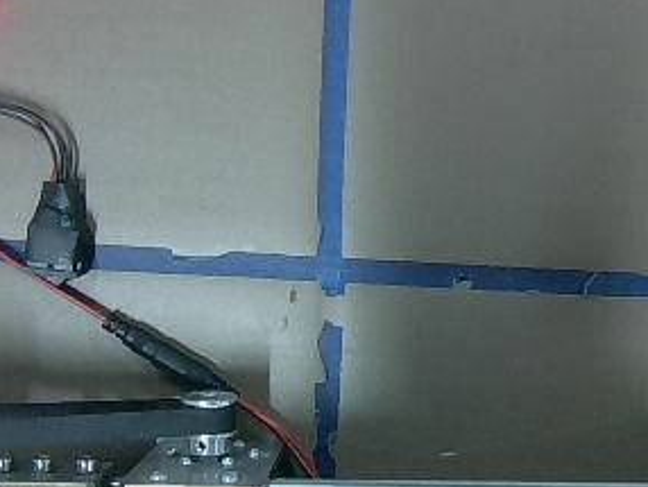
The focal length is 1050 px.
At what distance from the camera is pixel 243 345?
42.7 centimetres

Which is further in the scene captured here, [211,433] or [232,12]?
[232,12]

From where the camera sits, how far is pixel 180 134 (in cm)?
42.3

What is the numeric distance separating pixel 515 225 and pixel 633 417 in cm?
9.4

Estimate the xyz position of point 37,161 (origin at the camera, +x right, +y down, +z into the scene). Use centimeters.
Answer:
(-11.0, -3.1, 42.7)

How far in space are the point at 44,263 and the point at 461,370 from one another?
0.17 meters

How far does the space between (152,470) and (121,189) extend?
11.5 centimetres

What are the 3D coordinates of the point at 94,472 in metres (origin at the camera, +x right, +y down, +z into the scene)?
(-0.079, 0.079, 0.367)

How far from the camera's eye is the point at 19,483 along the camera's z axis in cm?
36.1

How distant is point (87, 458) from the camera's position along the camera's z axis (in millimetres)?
375

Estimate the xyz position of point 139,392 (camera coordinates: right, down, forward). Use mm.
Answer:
(-74, 61, 431)

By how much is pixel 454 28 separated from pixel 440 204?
0.07 m

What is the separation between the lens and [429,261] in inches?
16.53

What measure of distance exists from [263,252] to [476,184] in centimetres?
8.9

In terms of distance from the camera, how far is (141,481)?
36.6 cm

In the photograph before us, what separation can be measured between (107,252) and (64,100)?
60 mm

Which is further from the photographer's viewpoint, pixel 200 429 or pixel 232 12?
pixel 232 12

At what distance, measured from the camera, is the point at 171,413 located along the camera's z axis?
1.259 feet

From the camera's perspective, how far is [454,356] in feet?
1.38

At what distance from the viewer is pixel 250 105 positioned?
420 mm
